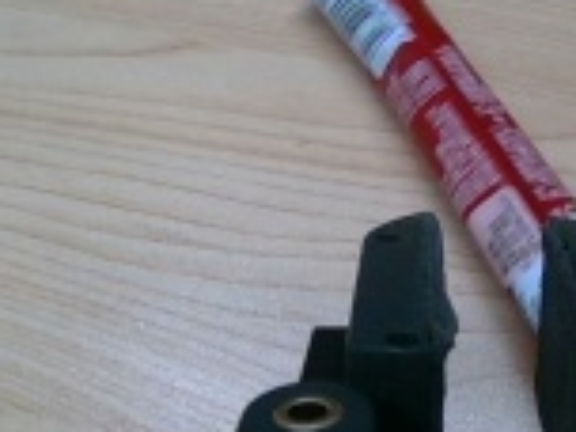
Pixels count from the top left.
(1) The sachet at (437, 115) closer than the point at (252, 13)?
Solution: yes
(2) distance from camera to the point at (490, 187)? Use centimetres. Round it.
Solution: 14 centimetres
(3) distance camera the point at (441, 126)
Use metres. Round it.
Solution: 0.16 metres
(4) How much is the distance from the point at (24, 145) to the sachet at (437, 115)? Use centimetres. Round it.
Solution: 9 centimetres
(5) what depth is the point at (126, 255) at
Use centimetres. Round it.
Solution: 16 centimetres
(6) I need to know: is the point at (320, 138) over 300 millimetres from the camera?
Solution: no
